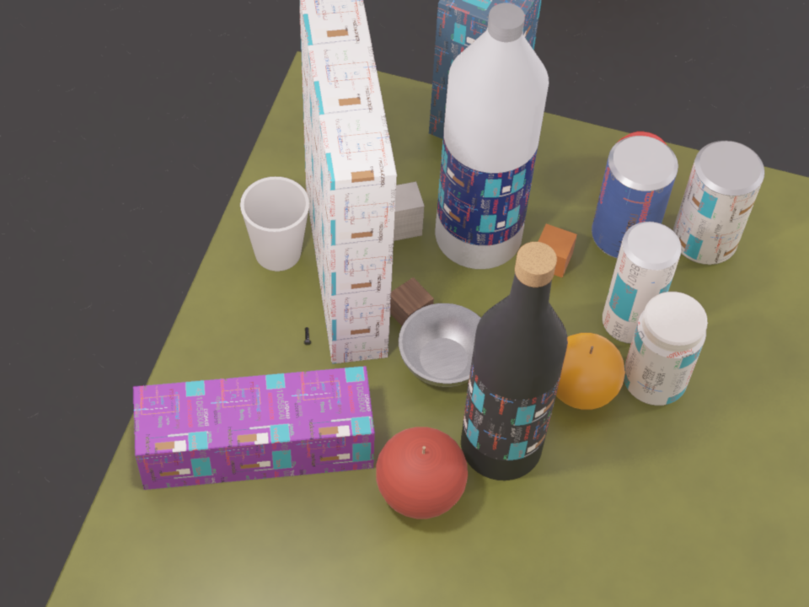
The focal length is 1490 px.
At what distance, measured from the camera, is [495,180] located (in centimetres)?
136.7

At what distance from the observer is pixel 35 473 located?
7.588 feet

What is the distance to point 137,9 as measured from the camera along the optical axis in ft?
9.35

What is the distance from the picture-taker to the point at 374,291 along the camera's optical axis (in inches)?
52.24

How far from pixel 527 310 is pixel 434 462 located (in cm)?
19.4

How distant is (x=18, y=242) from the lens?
8.358ft

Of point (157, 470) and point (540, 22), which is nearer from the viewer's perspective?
point (157, 470)

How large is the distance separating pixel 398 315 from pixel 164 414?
0.844 ft

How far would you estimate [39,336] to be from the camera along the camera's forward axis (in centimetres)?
244.7

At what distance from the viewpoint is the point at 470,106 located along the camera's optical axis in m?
1.29

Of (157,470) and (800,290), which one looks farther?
(800,290)

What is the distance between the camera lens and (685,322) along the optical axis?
1328 millimetres

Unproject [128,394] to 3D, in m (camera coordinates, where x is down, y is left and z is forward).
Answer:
(0.146, 0.442, 2.394)

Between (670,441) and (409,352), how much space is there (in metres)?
0.26

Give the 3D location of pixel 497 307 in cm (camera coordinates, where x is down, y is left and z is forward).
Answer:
(0.3, -7.5, 120.2)

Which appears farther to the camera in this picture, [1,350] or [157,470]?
[1,350]

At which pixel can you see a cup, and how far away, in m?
(275, 212), 1.474 m

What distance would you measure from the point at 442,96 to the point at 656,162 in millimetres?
239
